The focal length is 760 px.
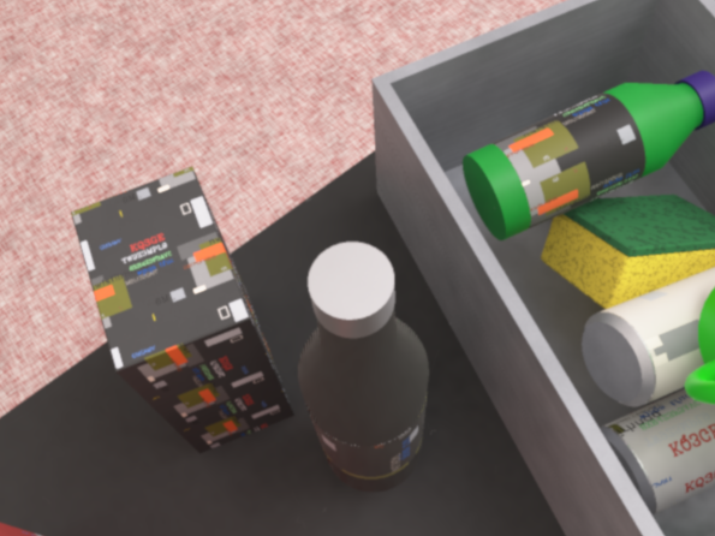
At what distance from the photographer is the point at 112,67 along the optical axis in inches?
71.02

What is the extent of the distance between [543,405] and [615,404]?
0.110 m

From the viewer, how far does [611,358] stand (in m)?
0.406

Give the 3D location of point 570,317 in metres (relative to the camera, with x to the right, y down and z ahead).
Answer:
(0.137, 0.033, 0.497)

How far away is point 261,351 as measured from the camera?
374mm

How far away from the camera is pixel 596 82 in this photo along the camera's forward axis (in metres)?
0.540

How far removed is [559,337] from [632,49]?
20.1cm

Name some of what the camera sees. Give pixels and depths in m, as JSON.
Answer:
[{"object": "sponge", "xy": [638, 245], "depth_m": 0.413}, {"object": "box", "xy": [179, 311], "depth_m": 0.341}, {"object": "bottle", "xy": [587, 150], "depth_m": 0.412}]

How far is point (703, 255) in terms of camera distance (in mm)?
438

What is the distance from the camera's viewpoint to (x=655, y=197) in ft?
1.598

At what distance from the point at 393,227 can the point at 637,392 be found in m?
0.208

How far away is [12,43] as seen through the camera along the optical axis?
6.099ft

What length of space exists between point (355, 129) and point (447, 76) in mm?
1236

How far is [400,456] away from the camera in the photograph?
390mm

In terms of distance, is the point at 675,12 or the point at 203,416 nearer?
the point at 203,416

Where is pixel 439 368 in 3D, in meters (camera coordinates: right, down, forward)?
(0.053, 0.065, 0.489)
